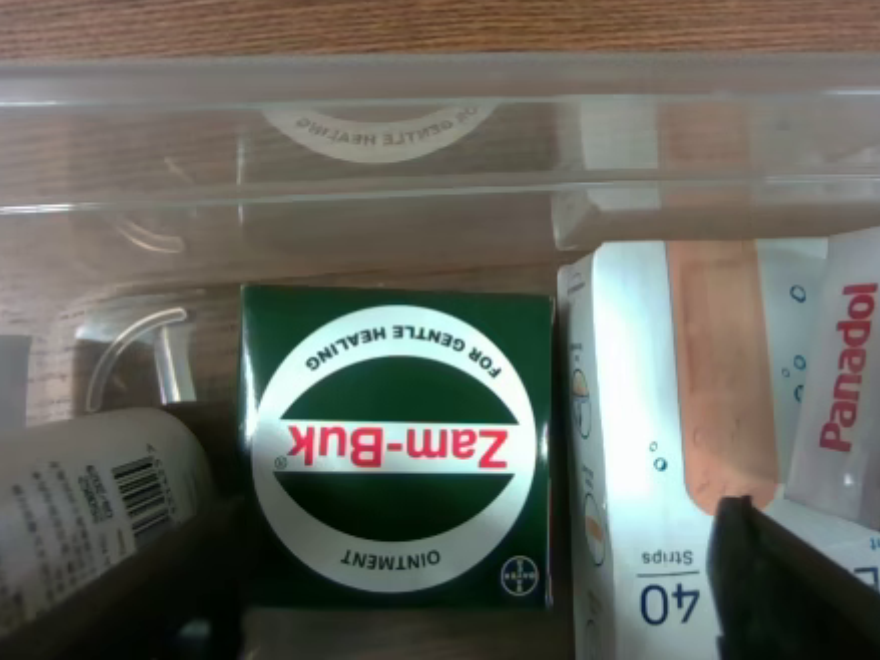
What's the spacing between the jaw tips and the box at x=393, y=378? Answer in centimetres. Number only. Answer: 4.2
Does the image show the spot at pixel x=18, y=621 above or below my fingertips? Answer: below
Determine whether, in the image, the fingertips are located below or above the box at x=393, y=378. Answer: below
